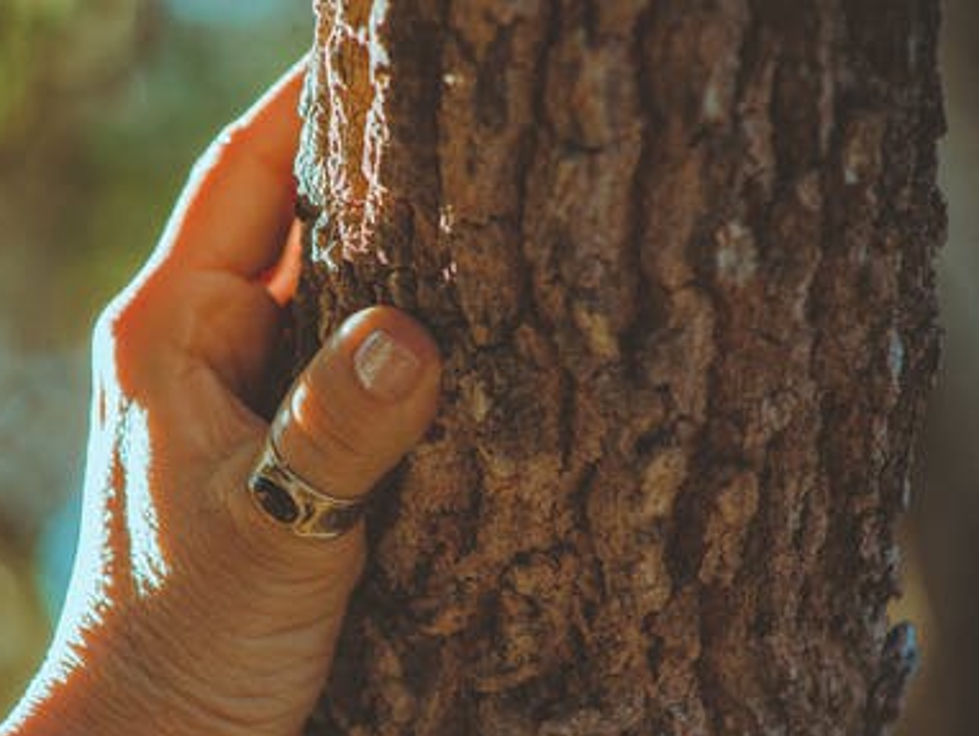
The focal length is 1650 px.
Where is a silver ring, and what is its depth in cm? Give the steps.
Location: (298, 498)
Edge pixels: (252, 470), (349, 529)
Apparent size = sqrt((349 - 252)**2 + (529 - 470)**2) = 114 px
Actual size ~ 2.2 cm
Distance from the camera = focal length * actual size / apparent size = 1650 * 2.2 / 114 = 31.8 cm
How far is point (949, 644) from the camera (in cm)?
47.0
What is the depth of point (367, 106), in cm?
30.6
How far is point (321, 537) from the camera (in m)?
0.323
